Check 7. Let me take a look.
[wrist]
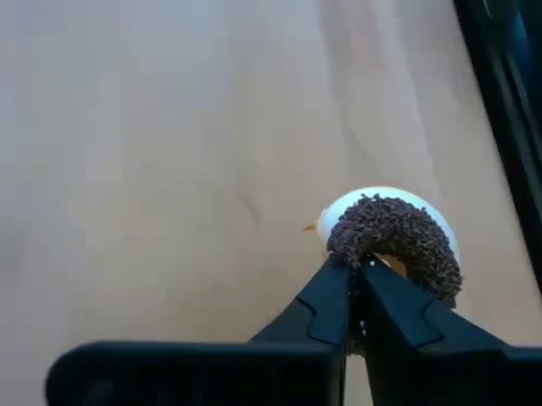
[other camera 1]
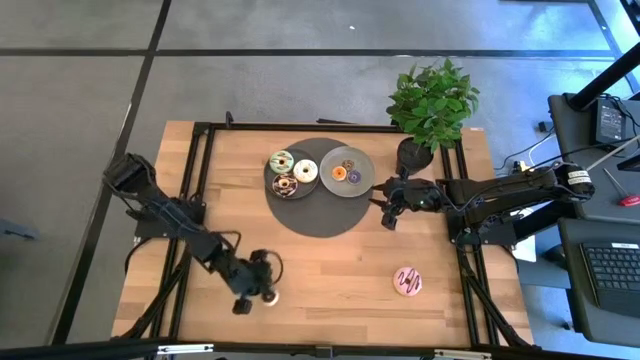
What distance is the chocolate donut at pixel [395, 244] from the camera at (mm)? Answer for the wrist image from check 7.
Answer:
101 mm.
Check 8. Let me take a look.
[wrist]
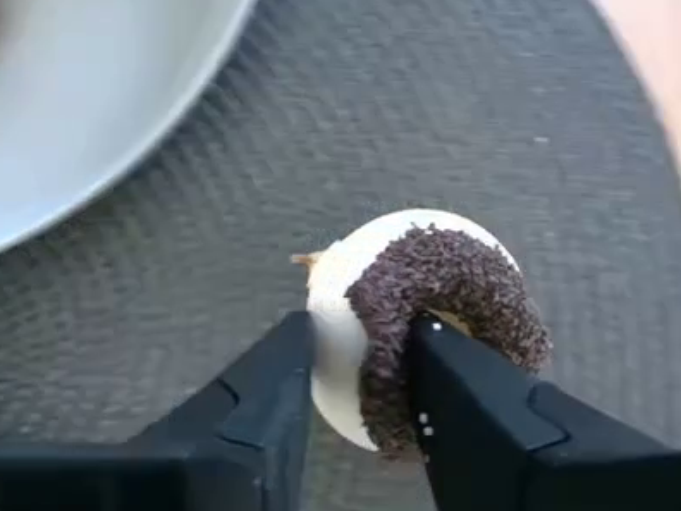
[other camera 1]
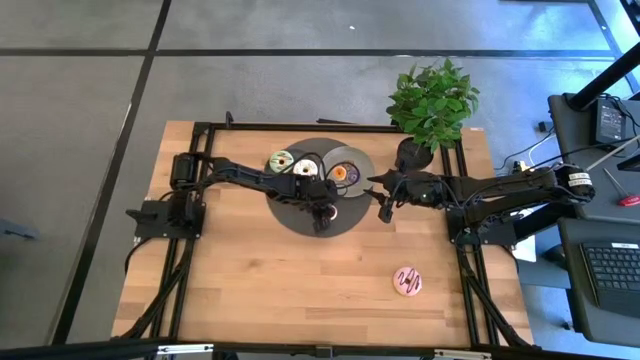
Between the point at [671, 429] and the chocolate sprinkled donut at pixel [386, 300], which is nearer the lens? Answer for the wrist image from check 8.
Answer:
The chocolate sprinkled donut at pixel [386, 300].
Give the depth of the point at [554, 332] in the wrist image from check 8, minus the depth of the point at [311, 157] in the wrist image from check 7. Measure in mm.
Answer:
-36 mm.
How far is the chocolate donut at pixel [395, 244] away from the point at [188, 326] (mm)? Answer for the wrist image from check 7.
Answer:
84 mm.
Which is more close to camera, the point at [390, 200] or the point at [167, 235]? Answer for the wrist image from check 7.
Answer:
The point at [390, 200].
